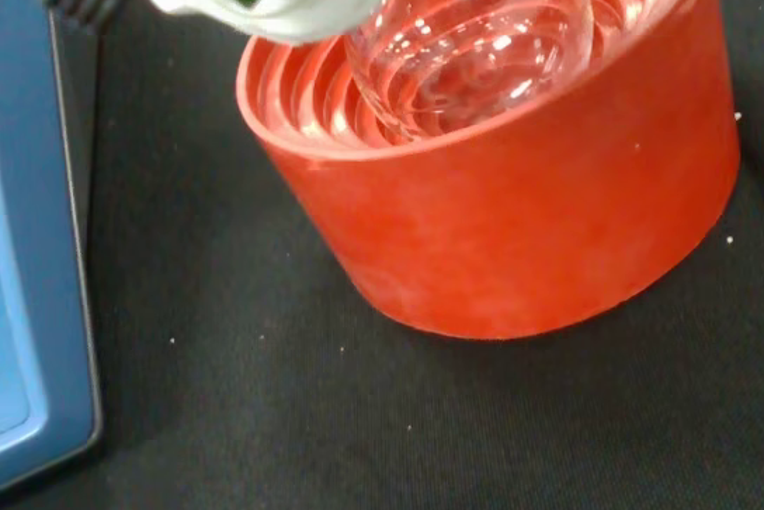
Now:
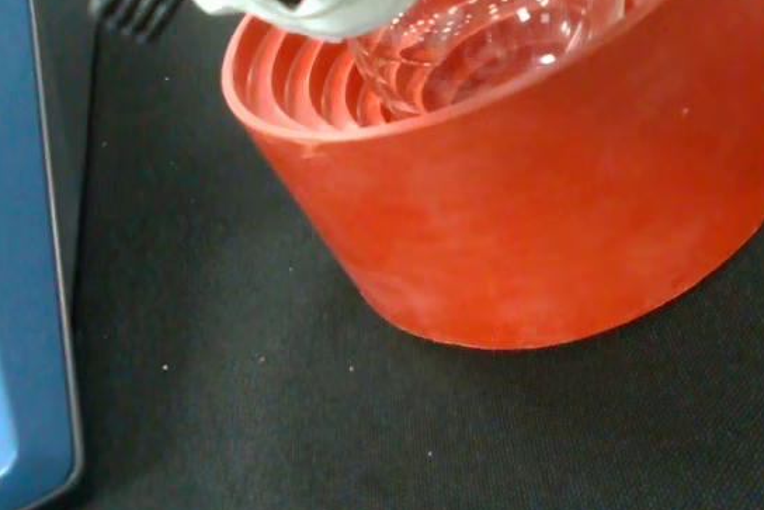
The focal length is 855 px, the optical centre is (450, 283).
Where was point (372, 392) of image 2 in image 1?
[360, 371]
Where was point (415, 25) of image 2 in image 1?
[407, 50]
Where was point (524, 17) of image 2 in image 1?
[506, 42]
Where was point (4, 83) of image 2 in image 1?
[26, 72]
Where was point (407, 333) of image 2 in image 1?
[393, 320]
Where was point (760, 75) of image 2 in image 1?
[706, 113]
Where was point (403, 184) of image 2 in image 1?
[396, 198]
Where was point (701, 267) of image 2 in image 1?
[649, 275]
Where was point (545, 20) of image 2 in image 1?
[525, 44]
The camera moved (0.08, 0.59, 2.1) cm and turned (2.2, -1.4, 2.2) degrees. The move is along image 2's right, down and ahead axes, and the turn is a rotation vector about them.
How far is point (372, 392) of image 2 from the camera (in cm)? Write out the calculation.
In image 1: (360, 371)
Lens distortion: small
Without the rotation = (360, 371) rotated by (-2.2, 1.4, -2.2) degrees = (385, 407)
Parallax in y = 407 - 392 = 15 px
Pixels from centre = 407 - 283 = 124 px
Depth = (focal length × move down - pixels from centre × move ahead) / parallax = (855 × 0.59 - 124 × 2.1) / 15 = (504.45 - 260.4) / 15 = 244.05 / 15 = 16.3 cm
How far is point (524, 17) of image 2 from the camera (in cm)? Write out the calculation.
In image 1: (506, 42)
Lens distortion: small
Without the rotation = (506, 42) rotated by (-2.2, 1.4, -2.2) degrees = (518, 74)
Parallax in y = 74 - 17 = 57 px
Pixels from centre = 74 - 283 = -209 px
Depth = (focal length × move down - pixels from centre × move ahead) / parallax = (855 × 0.59 - (-209) × 2.1) / 57 = (504.45 - (-438.9)) / 57 = 943.35 / 57 = 16.6 cm
